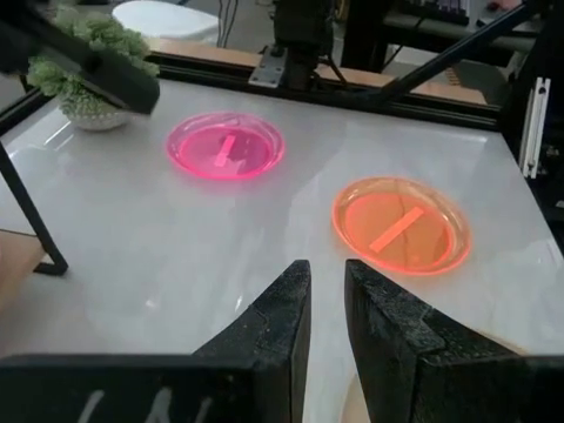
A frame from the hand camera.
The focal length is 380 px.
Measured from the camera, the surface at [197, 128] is 564 millimeters away.
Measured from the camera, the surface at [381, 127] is 617 millimeters away.
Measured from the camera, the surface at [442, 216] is 459 millimeters away.
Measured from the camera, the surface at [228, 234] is 420 millimeters away.
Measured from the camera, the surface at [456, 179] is 527 millimeters away.
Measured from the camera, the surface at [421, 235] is 435 millimeters away.
